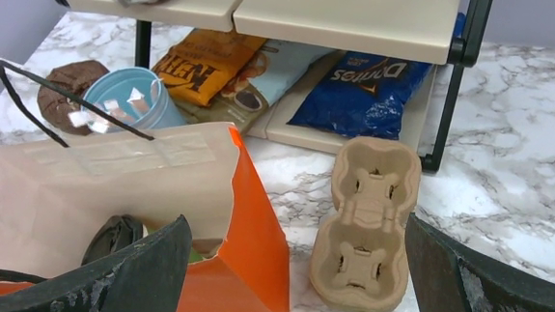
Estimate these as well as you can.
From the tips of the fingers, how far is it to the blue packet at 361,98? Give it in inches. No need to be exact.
16 inches.

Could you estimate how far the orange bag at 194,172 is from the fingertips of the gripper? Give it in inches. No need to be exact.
9 inches.

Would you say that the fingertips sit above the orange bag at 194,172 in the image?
No.

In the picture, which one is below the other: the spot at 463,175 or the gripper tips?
The gripper tips.

